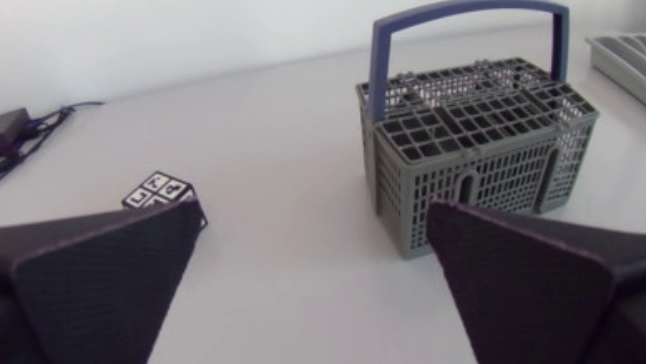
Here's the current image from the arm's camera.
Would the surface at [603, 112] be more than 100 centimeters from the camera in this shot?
No
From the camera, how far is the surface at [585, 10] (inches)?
~32 inches
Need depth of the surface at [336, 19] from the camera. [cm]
~72 centimeters
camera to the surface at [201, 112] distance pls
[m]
~0.62 meters
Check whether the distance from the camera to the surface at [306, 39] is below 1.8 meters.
Yes
